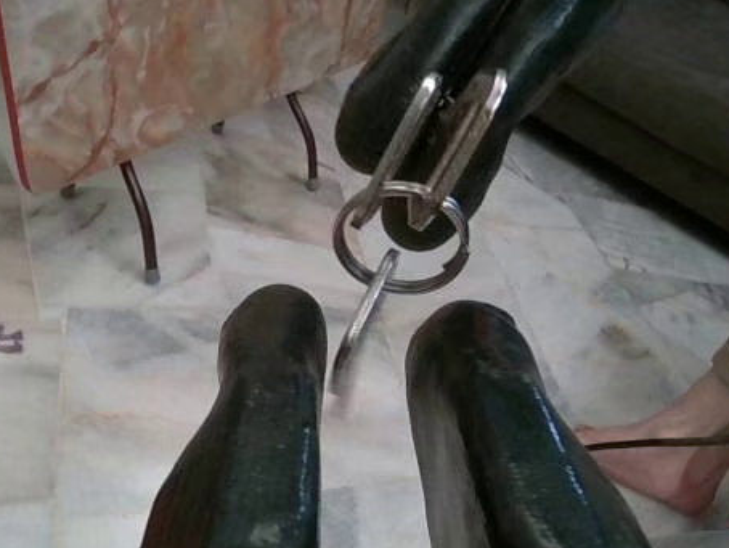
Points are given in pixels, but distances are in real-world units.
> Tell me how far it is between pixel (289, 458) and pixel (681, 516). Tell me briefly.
Best guess: 1242 mm.
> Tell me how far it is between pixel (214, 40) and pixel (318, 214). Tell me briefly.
Best guess: 446 mm.
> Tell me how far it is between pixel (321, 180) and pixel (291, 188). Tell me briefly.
Best guess: 86 mm.
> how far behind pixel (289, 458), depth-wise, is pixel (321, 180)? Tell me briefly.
Around 1361 mm, I think.
